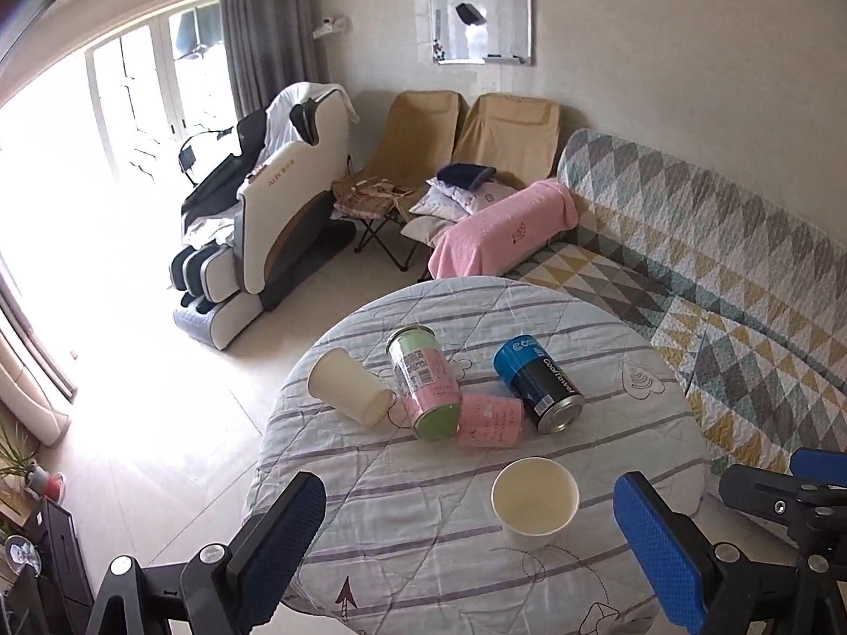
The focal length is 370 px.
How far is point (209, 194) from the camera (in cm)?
150.8
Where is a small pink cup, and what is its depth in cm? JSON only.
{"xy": [490, 421], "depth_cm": 37.9}
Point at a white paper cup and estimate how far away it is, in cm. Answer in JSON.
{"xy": [533, 495], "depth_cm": 30.8}
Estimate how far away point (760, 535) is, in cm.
85.9
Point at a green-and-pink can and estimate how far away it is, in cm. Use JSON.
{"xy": [430, 391], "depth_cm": 38.9}
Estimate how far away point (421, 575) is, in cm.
31.7
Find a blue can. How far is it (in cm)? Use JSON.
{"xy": [553, 402], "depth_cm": 38.4}
